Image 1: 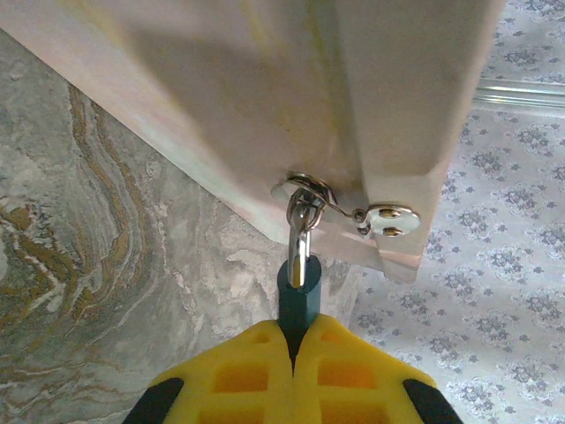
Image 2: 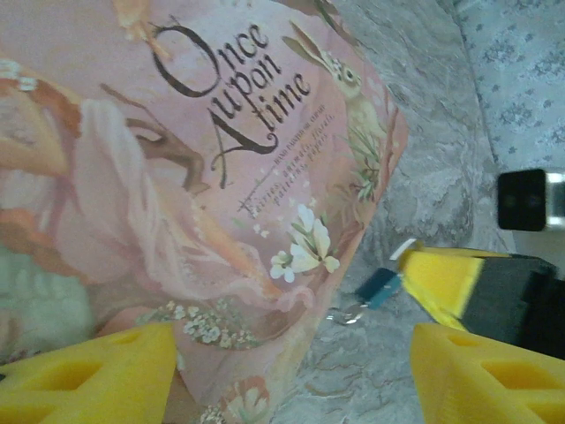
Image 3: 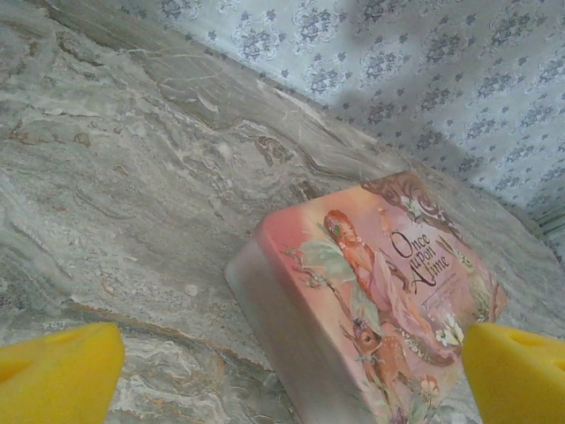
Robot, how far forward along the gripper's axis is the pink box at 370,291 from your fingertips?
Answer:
Approx. 14.7 centimetres.
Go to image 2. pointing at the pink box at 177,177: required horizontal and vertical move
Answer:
Translate 3.8 centimetres left and 3.3 centimetres up.
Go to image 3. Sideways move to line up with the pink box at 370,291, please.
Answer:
6.1 centimetres right or so.
